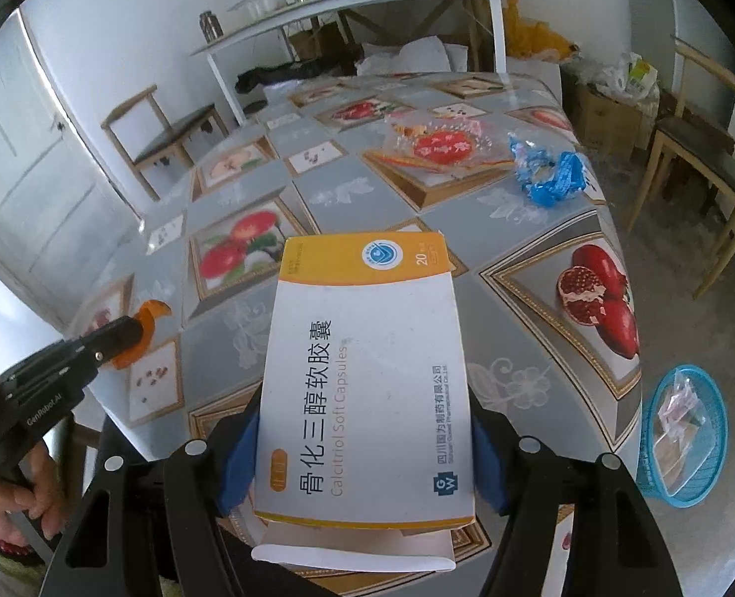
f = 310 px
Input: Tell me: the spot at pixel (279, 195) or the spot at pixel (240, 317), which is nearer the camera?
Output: The spot at pixel (240, 317).
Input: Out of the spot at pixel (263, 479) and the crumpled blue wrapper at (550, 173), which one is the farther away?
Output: The crumpled blue wrapper at (550, 173).
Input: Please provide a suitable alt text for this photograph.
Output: A gripper holds a white and orange medicine box above a table covered with a fruit-patterned tablecloth.
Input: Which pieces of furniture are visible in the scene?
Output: Tables and wooden chairs.
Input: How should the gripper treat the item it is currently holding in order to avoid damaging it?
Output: Grip it gently to avoid crushing it.
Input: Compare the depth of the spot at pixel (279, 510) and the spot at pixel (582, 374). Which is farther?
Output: The spot at pixel (582, 374).
